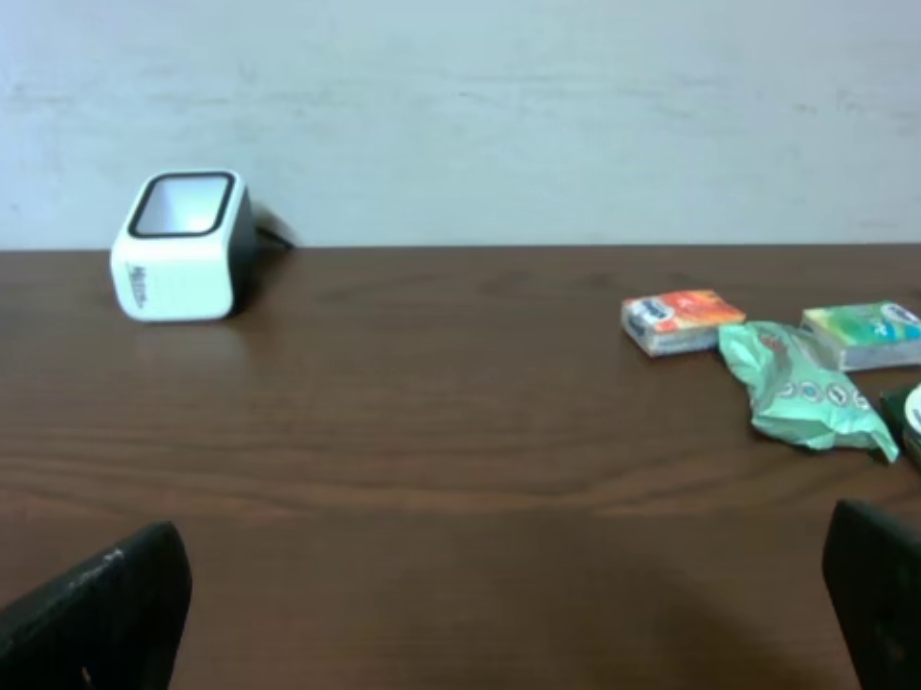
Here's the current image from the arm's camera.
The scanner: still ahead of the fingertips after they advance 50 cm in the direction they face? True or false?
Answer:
false
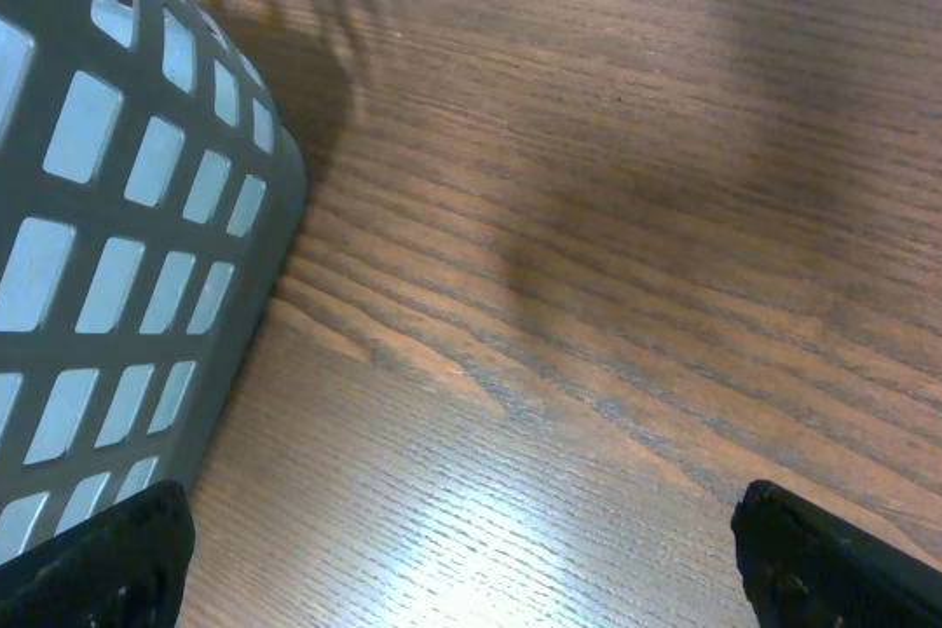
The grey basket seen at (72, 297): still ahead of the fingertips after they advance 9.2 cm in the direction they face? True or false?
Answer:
false
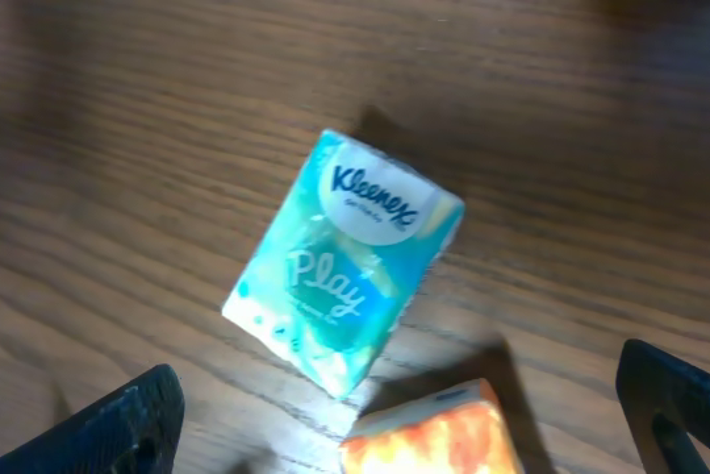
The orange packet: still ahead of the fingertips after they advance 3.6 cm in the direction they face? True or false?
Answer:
false
